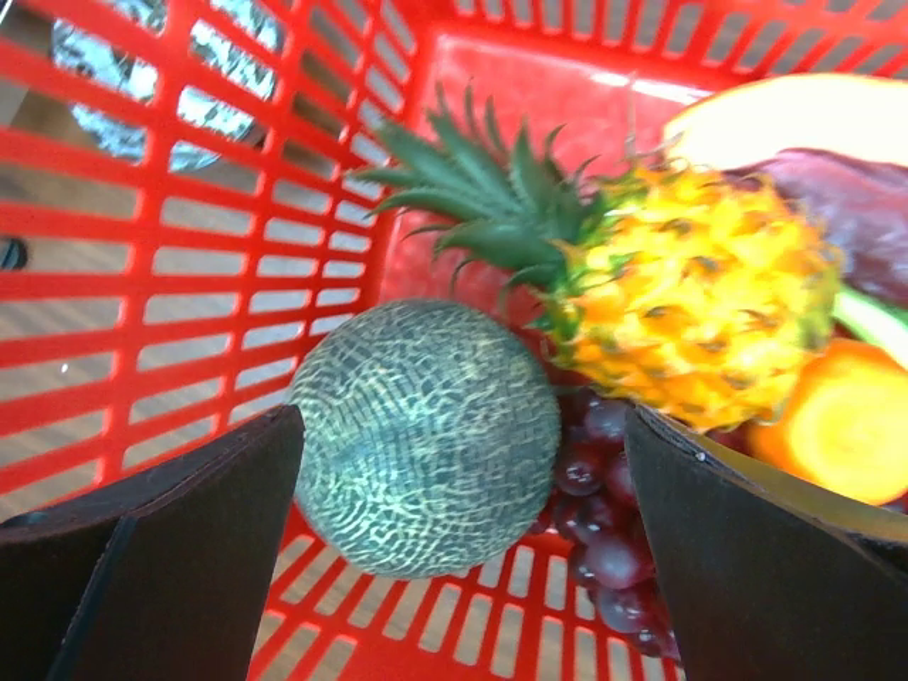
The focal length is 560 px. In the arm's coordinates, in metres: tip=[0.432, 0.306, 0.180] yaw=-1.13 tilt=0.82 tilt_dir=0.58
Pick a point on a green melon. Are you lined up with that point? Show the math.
Green melon: pixel (427, 405)
Where the gripper would land, going straight down: (484, 389)
Error right in the image: about -0.019 m
Error up in the image: about -0.005 m
Image right, in the arm's axes = (cos(yaw), sin(yaw)) = (cos(-1.13), sin(-1.13)) = (0.427, -0.904)
Image up, in the arm's axes = (-sin(yaw), cos(yaw)) = (0.904, 0.427)
Move = error right * image right + error up * image up = -0.019 * (0.427, -0.904) + (-0.005) * (0.904, 0.427) = (-0.013, 0.015) m
Goal = tip + move = (0.432, 0.306) + (-0.013, 0.015) = (0.419, 0.321) m
Distance to move = sqrt((-0.013)^2 + 0.015^2) = 0.01985 m
Lined up (within 0.02 m)? 0.01985 < 0.02, so yes
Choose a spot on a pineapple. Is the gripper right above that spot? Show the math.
Pineapple: pixel (685, 287)
Where the gripper would land, going straight down: (484, 389)
Error right in the image: about 0.068 m
Error up in the image: about 0.036 m
Image right, in the arm's axes = (cos(yaw), sin(yaw)) = (cos(-1.13), sin(-1.13)) = (0.427, -0.904)
Image up, in the arm's axes = (-sin(yaw), cos(yaw)) = (0.904, 0.427)
Move = error right * image right + error up * image up = 0.068 * (0.427, -0.904) + 0.036 * (0.904, 0.427) = (0.062, -0.046) m
Goal = tip + move = (0.432, 0.306) + (0.062, -0.046) = (0.494, 0.260) m
Distance to move = sqrt(0.062^2 + (-0.046)^2) = 0.077 m
Lined up (within 0.02 m)? 0.077 >= 0.02, so no
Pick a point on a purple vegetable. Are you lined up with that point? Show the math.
Purple vegetable: pixel (859, 197)
Where the gripper would land, going straight down: (484, 389)
Error right in the image: about 0.149 m
Error up in the image: about 0.075 m
Image right, in the arm's axes = (cos(yaw), sin(yaw)) = (cos(-1.13), sin(-1.13)) = (0.427, -0.904)
Image up, in the arm's axes = (-sin(yaw), cos(yaw)) = (0.904, 0.427)
Move = error right * image right + error up * image up = 0.149 * (0.427, -0.904) + 0.075 * (0.904, 0.427) = (0.131, -0.103) m
Goal = tip + move = (0.432, 0.306) + (0.131, -0.103) = (0.563, 0.203) m
Distance to move = sqrt(0.131^2 + (-0.103)^2) = 0.167 m
Lined up (within 0.02 m)? 0.167 >= 0.02, so no
